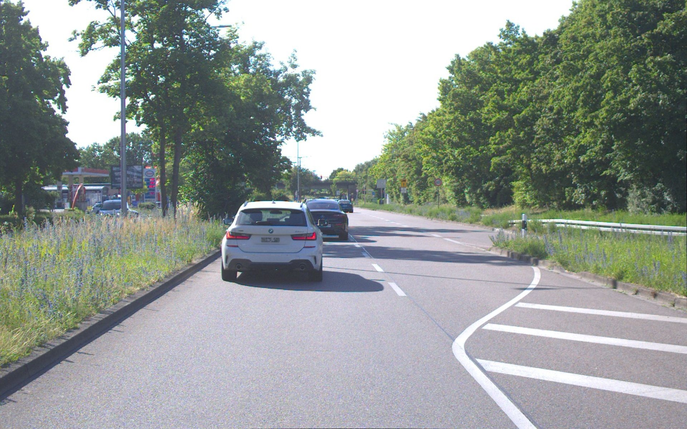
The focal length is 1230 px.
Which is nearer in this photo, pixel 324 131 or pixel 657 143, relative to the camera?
pixel 657 143

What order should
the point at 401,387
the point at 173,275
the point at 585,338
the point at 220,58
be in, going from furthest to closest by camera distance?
the point at 220,58
the point at 173,275
the point at 585,338
the point at 401,387

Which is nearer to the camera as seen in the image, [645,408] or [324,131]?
[645,408]

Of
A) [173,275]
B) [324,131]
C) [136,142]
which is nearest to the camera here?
[173,275]

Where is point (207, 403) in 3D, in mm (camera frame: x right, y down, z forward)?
(-978, 1403, 8965)

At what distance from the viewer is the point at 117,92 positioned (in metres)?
43.5

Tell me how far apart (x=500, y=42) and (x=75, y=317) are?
222 ft

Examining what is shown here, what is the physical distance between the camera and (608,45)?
53418mm

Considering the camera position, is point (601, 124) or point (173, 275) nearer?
point (173, 275)

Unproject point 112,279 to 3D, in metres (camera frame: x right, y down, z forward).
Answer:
(-3.13, 0.94, 16.76)

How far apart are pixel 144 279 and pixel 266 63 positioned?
2096 inches

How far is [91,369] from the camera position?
10698 mm

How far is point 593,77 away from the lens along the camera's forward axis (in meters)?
54.5

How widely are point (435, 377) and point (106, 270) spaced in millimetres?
8030

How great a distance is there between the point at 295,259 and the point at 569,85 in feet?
135

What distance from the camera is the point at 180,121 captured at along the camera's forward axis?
145ft

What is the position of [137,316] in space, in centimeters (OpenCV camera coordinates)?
(-255, 132, 1530)

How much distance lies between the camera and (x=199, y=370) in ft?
35.0

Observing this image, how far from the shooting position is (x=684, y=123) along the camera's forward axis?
49.4 metres

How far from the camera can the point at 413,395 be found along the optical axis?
9537 mm

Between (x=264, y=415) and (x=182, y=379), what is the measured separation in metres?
1.93

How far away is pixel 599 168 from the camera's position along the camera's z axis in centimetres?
6169

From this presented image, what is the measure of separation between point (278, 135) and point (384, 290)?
39375 mm
